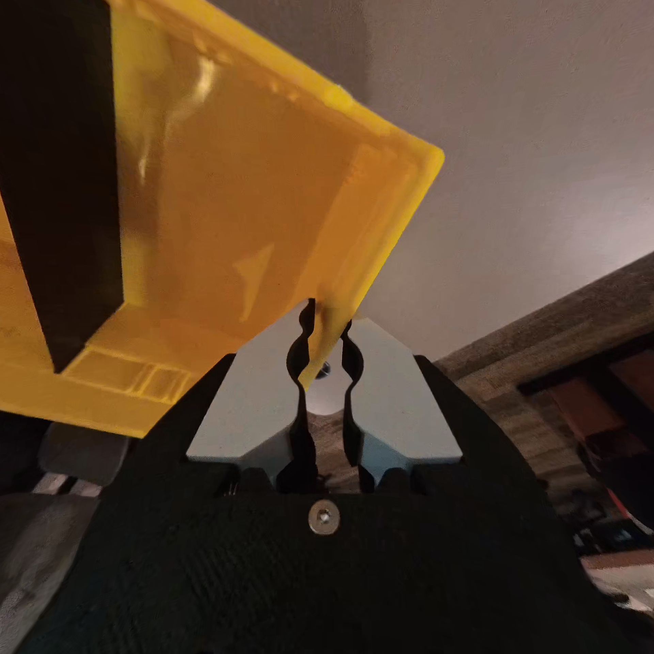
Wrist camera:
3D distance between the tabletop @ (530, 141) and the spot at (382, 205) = 12.7 centimetres
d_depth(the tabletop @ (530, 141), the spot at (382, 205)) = 5.3 centimetres
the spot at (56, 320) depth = 15.0 centimetres
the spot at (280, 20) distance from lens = 13.3 centimetres
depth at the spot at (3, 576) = 25.6 centimetres
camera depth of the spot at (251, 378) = 8.6 centimetres
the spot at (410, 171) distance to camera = 9.1 centimetres
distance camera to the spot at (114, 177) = 15.6 centimetres
